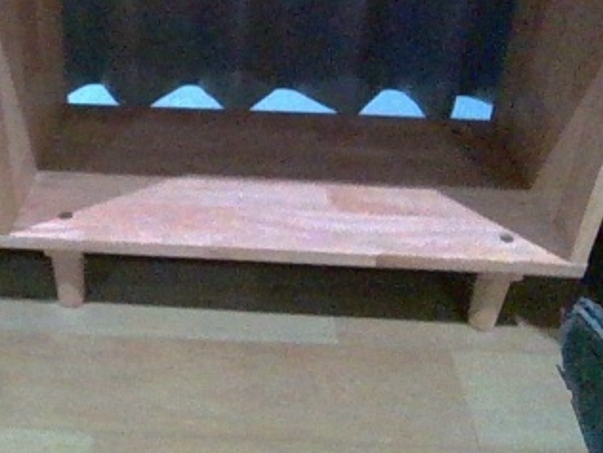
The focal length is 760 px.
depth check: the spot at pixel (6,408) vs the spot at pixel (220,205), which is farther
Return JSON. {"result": "spot at pixel (220,205)"}
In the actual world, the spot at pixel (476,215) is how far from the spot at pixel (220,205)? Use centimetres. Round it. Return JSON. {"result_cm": 28}
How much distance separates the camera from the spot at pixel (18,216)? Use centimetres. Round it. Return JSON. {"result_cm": 79}
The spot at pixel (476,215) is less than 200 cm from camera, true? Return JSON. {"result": true}
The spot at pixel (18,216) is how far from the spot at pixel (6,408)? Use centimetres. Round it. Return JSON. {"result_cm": 20}
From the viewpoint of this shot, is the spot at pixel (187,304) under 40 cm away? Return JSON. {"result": false}
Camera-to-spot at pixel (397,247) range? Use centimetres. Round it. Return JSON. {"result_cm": 81}
